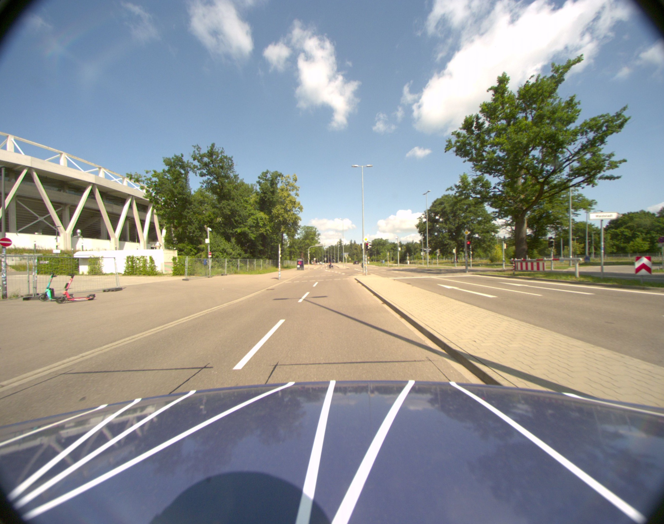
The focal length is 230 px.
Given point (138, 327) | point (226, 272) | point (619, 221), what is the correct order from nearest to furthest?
1. point (138, 327)
2. point (619, 221)
3. point (226, 272)

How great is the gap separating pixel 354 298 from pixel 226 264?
22203 mm

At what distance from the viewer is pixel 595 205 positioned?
3256 cm

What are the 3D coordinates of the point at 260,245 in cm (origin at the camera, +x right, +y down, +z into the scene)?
(-1466, -388, 4692)

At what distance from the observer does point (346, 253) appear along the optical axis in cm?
5233

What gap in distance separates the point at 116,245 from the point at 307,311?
77894 millimetres

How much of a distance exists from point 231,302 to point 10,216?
83039 millimetres

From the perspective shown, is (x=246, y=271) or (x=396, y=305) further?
(x=246, y=271)

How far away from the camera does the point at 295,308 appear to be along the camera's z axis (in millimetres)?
8644

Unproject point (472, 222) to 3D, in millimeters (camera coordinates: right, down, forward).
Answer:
(42645, -12906, 71484)

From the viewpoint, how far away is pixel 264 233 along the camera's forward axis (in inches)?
1837

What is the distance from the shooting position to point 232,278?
24781 millimetres

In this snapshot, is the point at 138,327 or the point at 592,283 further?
the point at 592,283

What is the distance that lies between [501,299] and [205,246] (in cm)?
3421

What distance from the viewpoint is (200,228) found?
38632 millimetres

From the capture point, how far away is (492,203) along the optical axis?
70.8ft

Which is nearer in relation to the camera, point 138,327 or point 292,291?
point 138,327

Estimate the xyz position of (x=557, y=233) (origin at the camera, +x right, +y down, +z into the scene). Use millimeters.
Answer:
(34005, -4673, 35377)

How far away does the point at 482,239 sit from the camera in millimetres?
58765

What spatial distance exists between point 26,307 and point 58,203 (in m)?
74.3

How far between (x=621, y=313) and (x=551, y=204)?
124 ft

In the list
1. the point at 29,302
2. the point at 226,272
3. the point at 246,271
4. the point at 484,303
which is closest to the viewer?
the point at 484,303

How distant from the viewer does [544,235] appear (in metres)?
35.3
